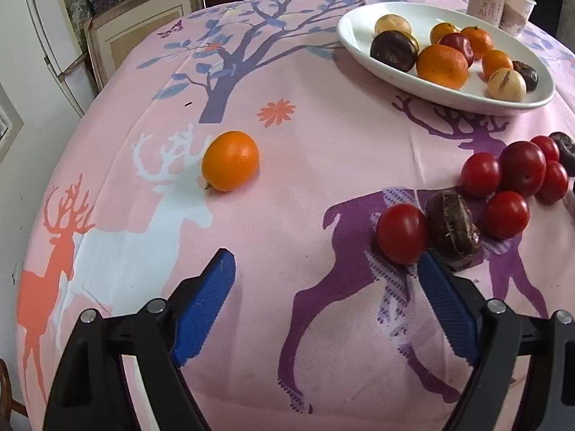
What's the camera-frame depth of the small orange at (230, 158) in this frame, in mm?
156 mm
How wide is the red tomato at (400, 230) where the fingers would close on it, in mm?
26 mm
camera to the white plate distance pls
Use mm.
272 mm
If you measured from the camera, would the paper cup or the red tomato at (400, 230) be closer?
the red tomato
